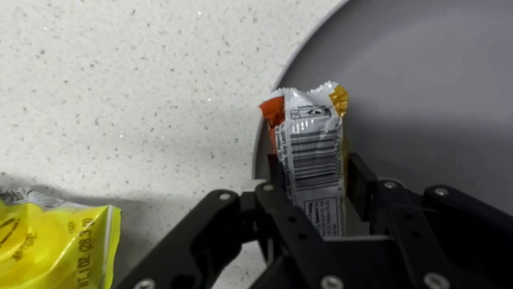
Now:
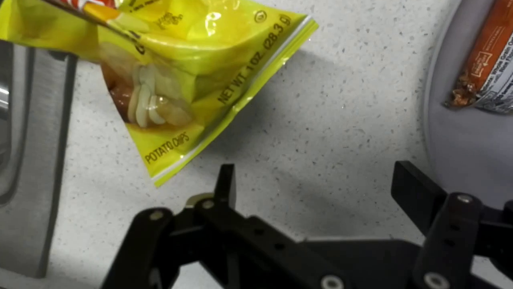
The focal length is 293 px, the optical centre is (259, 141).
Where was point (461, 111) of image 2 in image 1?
hidden
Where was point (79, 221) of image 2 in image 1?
out of view
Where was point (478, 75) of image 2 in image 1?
hidden
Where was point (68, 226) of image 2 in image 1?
out of view
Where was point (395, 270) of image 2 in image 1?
on the gripper
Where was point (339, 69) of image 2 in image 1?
hidden
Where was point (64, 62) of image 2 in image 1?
out of view
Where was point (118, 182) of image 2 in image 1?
out of view
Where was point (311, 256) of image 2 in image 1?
on the gripper
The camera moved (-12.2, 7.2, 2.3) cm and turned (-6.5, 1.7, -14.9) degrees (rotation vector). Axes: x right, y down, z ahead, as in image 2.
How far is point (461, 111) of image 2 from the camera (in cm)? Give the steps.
In image 1: hidden, so can't triangulate
Depth by eye ≈ 20.3 cm
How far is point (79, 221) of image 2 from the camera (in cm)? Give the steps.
In image 1: out of view, so can't triangulate
Depth by eye ≈ 27.7 cm
